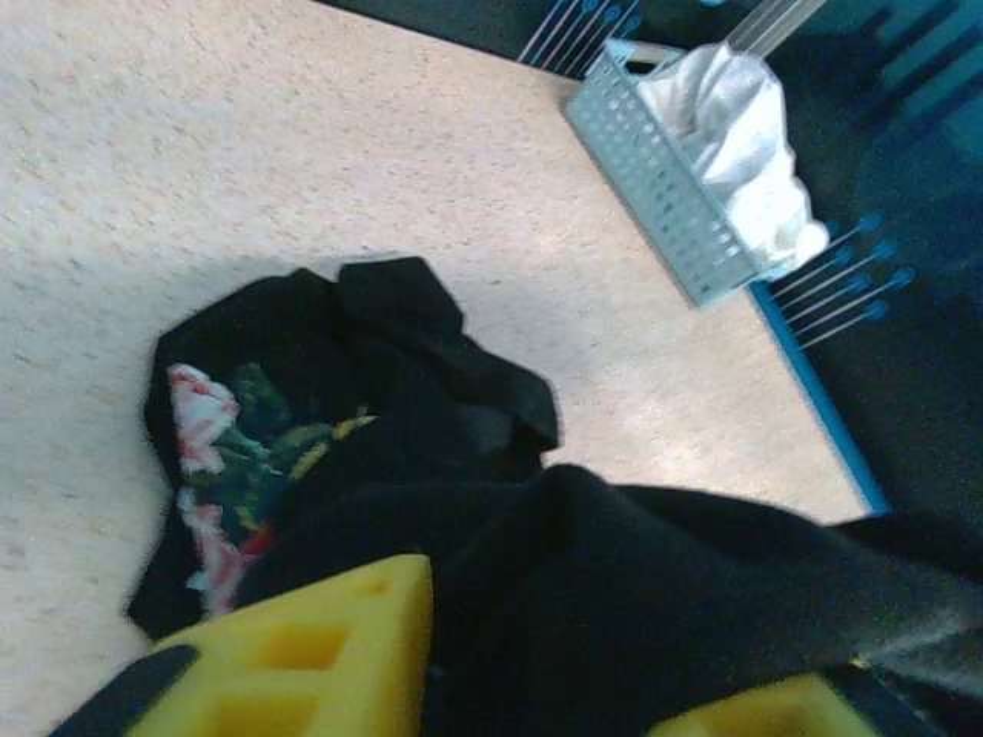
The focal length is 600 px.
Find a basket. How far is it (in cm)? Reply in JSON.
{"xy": [642, 161], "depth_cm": 61.0}
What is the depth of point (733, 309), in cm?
67.2
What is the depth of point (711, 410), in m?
0.557
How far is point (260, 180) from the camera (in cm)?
38.7
